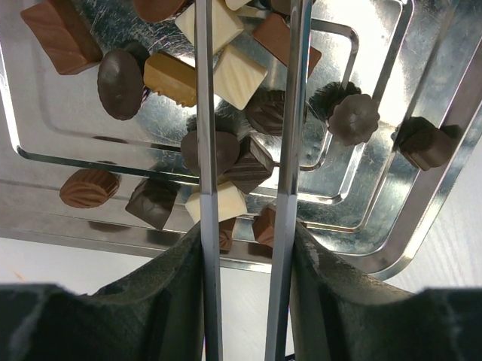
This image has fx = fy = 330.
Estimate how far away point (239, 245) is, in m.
0.245
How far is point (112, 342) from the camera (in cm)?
4.7
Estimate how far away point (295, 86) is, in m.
0.110
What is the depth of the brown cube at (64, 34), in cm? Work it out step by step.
Real size ≈ 2.4 cm
Opposite edges: (43, 48), (83, 22)
Size in the image = sqrt((83 - 43)^2 + (48 - 22)^2) = 48 px
Distance from the camera = focal length * real size / size in the image = 330 * 2.4 / 48 = 16.5 cm
